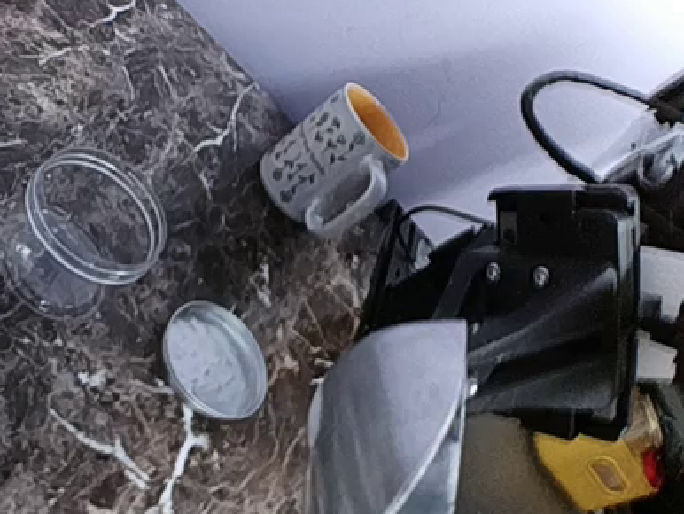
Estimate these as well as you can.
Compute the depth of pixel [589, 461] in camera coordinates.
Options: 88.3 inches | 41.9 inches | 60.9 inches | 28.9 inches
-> 28.9 inches
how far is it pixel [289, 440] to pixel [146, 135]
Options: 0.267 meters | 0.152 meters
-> 0.267 meters
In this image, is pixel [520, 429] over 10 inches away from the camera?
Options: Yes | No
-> Yes
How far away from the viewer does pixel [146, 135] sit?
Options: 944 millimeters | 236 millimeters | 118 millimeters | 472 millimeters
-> 472 millimeters
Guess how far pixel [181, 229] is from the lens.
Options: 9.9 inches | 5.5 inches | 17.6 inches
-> 17.6 inches
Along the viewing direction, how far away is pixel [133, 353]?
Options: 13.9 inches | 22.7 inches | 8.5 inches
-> 13.9 inches
